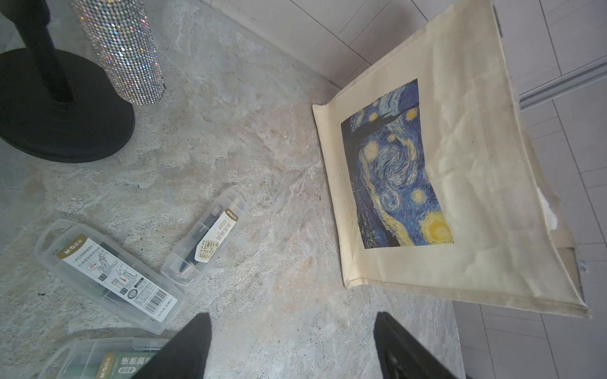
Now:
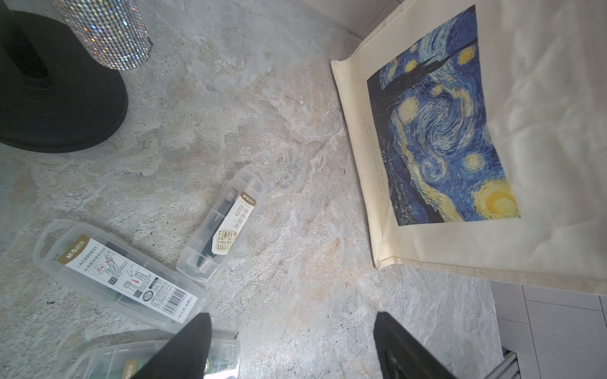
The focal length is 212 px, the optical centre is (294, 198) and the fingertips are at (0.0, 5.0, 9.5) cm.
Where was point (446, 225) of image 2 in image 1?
[401, 249]
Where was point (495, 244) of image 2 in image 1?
[437, 265]
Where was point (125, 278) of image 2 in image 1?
[114, 276]
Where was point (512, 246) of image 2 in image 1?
[450, 267]
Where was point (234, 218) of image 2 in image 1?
[217, 231]
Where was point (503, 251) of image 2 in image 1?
[444, 271]
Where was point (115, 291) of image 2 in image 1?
[103, 287]
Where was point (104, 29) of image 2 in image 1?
[132, 76]
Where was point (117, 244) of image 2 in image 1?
[111, 245]
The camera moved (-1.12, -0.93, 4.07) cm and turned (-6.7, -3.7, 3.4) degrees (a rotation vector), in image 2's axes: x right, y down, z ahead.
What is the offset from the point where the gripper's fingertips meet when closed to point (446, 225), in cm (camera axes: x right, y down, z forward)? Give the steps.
In image 1: (401, 249)
Lens distortion: small
With the camera's turn undone = (401, 249) rotated by (6.7, 3.7, -3.4) degrees = (419, 218)
Parallax in x = 419 - 446 = -27 px
Pixels from centre = 419 - 294 = 125 px
Depth = (focal length · move right - pixels from centre · move ahead) / parallax = (212 · (-1.12) - 125 · 4.07) / (-27) = (-237.44 - 508.75) / (-27) = -746.19 / (-27) = 27.6 cm
Right of the camera ≈ 19.8 cm
Down from the camera ≈ 3.3 cm
From the fingertips = (right, down, depth) - fingertips = (19.8, 3.3, 27.6) - (0.0, 5.0, 9.5) = (19.8, -1.7, 18.1) cm
Between the fingers? no
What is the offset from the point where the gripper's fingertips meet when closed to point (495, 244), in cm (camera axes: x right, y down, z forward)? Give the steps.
In image 1: (437, 265)
Lens distortion: small
With the camera's turn undone = (437, 265) rotated by (6.7, 3.7, -3.4) degrees = (457, 232)
Parallax in x = 457 - 495 = -38 px
Pixels from centre = 457 - 294 = 163 px
Depth = (focal length · move right - pixels from centre · move ahead) / parallax = (212 · (-1.12) - 163 · 4.07) / (-38) = (-237.44 - 663.41) / (-38) = -900.85 / (-38) = 23.7 cm
Right of the camera ≈ 22.6 cm
Down from the camera ≈ 4.8 cm
From the fingertips = (right, down, depth) - fingertips = (22.6, 4.8, 23.7) - (0.0, 5.0, 9.5) = (22.6, -0.2, 14.2) cm
Between the fingers? no
